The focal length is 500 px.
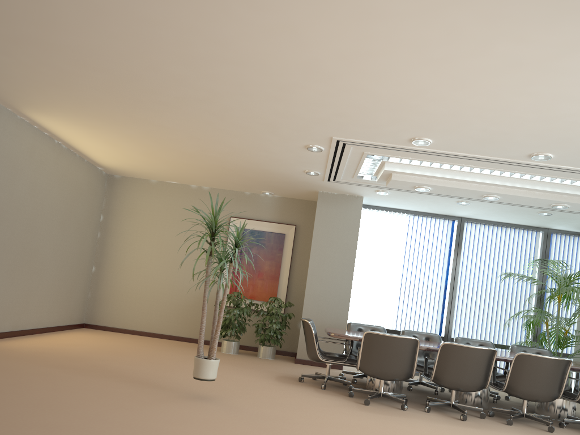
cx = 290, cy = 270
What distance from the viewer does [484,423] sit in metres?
5.61

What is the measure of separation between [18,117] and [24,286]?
2.42 metres

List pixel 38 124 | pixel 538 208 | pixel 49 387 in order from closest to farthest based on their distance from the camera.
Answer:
pixel 49 387
pixel 38 124
pixel 538 208

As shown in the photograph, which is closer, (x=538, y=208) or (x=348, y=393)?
(x=348, y=393)

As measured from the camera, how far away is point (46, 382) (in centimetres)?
474

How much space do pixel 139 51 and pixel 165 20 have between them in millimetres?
671

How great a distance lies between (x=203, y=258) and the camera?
382 inches

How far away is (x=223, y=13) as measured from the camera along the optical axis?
355 cm

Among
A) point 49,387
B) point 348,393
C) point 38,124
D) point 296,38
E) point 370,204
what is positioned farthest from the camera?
point 370,204

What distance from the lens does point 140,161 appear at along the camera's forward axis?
8417 mm

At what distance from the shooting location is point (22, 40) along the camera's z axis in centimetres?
442

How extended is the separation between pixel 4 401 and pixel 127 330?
5.78m

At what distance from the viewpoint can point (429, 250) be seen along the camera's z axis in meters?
9.45

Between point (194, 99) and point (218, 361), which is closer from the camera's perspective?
point (218, 361)

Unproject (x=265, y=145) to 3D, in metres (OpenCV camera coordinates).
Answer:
(-0.32, -1.64, 6.56)

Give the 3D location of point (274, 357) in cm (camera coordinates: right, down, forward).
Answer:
(-28, 153, 883)

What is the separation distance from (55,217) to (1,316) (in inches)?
74.0

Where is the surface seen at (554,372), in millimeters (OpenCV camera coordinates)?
(2969, 1147, 5600)

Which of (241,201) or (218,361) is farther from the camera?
(241,201)

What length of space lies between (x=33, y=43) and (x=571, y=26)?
169 inches

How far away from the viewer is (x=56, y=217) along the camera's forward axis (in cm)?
808

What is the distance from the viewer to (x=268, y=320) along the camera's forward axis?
8.69 meters

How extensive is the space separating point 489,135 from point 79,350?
19.0 ft
